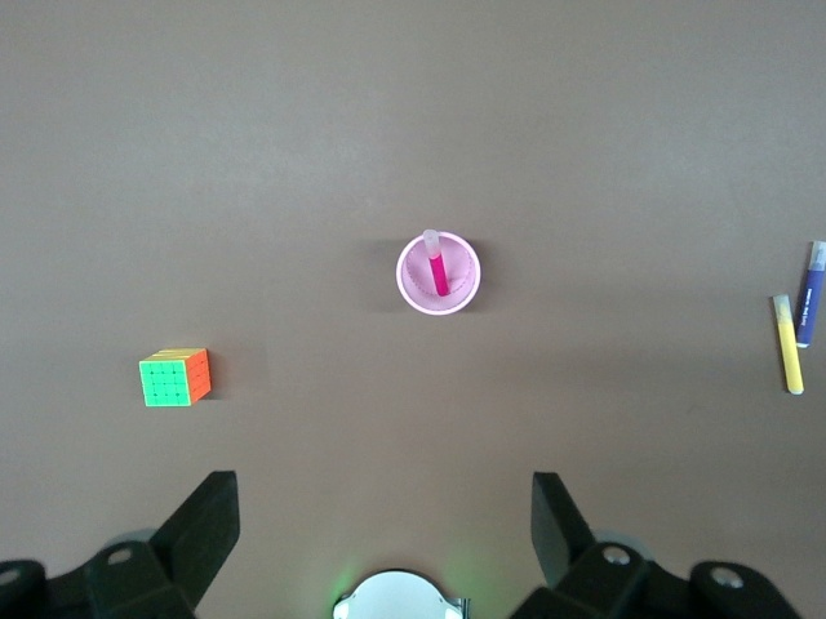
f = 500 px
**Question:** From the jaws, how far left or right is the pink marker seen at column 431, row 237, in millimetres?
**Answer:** 26mm to the right

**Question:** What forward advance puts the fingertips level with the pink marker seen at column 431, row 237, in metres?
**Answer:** 0.375m

